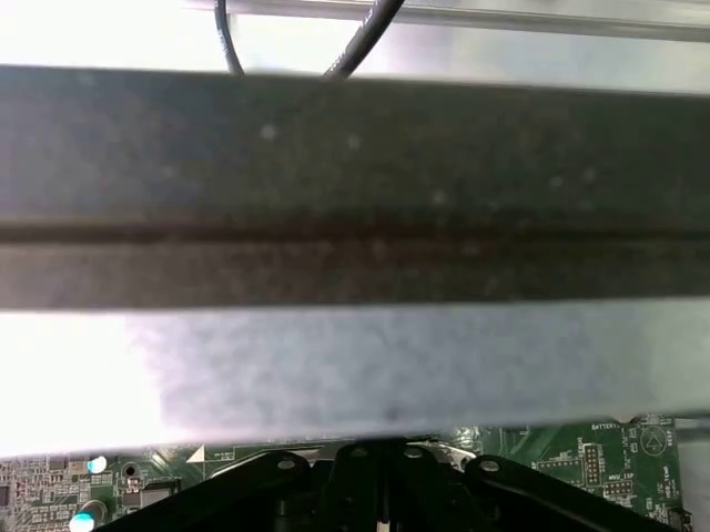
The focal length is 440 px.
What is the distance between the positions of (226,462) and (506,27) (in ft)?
0.810

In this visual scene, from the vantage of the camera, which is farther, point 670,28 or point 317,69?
point 670,28

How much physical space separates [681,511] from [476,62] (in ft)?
0.748

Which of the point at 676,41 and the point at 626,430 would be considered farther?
the point at 676,41

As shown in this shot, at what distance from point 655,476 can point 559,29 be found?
8.82 inches

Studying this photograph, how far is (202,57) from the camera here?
0.665 ft

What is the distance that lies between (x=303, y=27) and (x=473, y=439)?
20.4 cm

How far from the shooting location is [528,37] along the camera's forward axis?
23.1cm

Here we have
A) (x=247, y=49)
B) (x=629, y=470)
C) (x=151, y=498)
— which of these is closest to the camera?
(x=151, y=498)

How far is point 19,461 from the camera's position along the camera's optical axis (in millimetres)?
154

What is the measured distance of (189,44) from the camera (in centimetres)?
20.2

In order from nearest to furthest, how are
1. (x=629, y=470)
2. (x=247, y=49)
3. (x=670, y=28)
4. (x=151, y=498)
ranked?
(x=151, y=498) < (x=629, y=470) < (x=247, y=49) < (x=670, y=28)

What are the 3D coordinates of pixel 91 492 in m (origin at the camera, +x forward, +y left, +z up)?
(0.157, 0.094, -0.079)

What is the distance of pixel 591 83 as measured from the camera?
233 mm

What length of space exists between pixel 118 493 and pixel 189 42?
19.3cm

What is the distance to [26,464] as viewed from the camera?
0.505 ft

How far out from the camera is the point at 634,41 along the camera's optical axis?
239mm

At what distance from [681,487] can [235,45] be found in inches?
11.14

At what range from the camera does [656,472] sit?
188 mm

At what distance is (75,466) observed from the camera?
0.512 ft

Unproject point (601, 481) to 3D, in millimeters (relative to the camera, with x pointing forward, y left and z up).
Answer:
(184, -105, -88)

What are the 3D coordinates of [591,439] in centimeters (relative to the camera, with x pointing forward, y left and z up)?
(18.5, -10.1, -7.0)

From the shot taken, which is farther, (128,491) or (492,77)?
(492,77)
